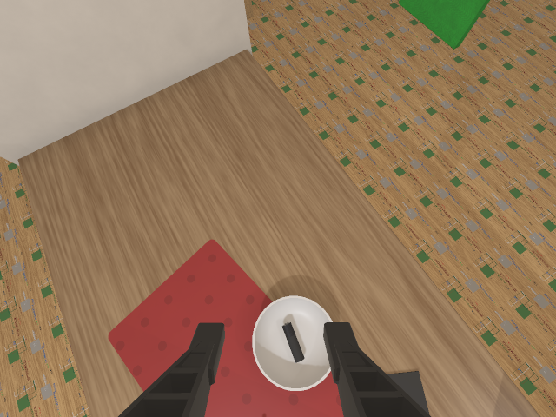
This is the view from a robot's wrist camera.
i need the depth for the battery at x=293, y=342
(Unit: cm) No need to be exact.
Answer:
36 centimetres
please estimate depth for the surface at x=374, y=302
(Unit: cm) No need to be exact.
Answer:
39 centimetres
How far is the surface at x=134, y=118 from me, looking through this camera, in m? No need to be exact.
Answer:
0.53 metres
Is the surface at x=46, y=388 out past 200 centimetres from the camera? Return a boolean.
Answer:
false
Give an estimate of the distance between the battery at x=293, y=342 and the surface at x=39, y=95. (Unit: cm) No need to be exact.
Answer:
58 centimetres
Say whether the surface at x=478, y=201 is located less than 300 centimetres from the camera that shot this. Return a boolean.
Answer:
true
